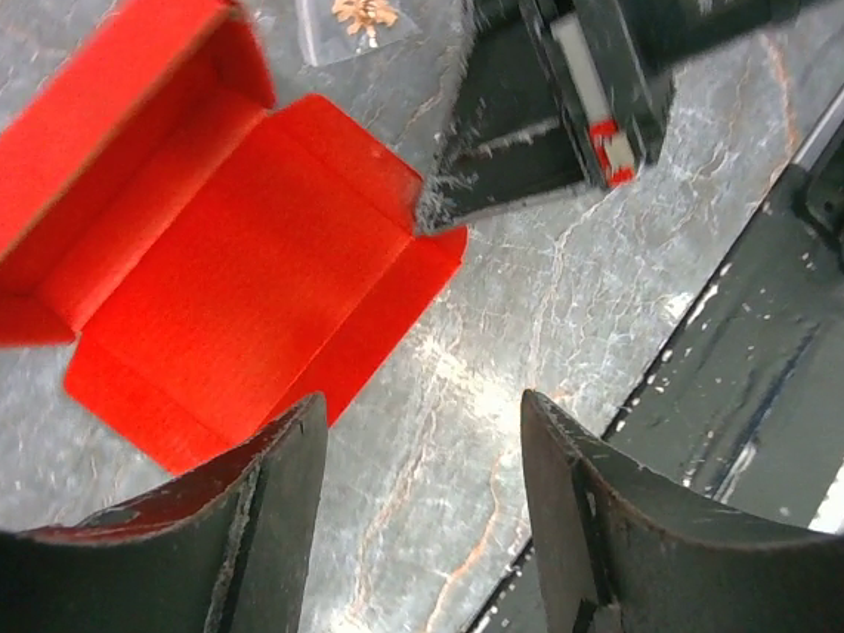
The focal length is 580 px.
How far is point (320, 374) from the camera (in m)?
0.243
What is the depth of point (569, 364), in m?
0.277
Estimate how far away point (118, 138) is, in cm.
19.1
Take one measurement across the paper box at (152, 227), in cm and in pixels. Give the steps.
Physical span ≈ 14.7 cm
Opposite edges: (26, 111), (345, 405)
Span in the image = √((345 − 26)² + (405 − 111)²) = 434 px
